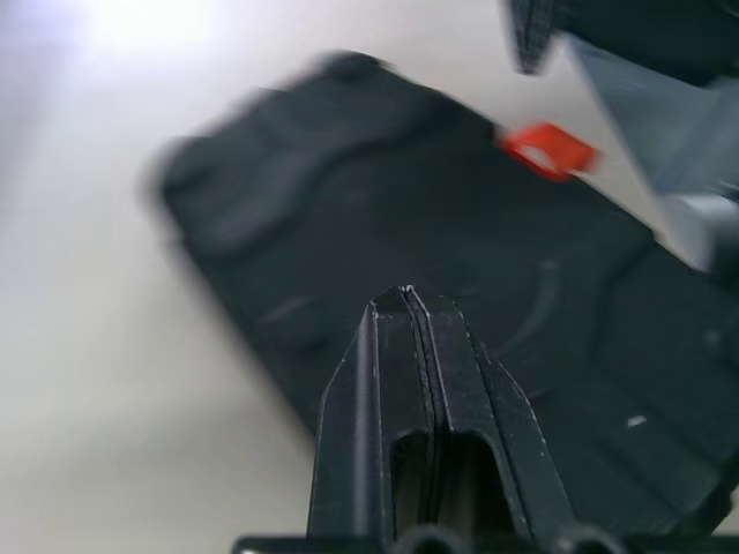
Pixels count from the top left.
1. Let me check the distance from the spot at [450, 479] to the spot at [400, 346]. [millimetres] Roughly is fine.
Close to 20mm.
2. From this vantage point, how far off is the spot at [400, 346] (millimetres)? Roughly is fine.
70mm, roughly.
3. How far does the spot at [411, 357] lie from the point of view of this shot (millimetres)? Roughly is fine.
I'd estimate 68mm.
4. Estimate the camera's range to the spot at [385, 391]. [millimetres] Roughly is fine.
Roughly 62mm from the viewpoint.
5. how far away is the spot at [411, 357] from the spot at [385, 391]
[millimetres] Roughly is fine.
Just about 8mm.
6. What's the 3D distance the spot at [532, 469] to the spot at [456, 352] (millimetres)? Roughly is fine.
Close to 19mm.
